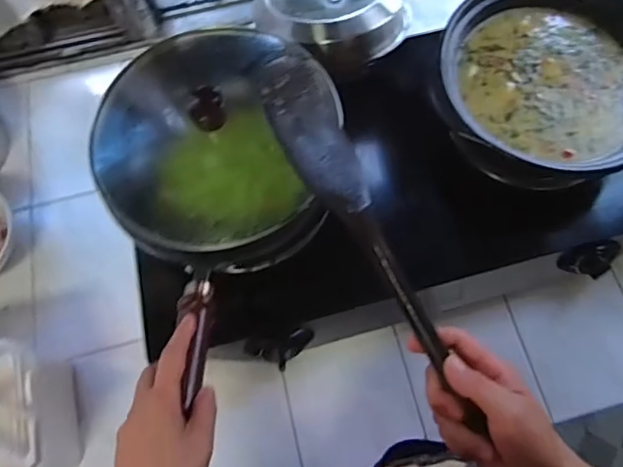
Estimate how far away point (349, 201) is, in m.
0.40
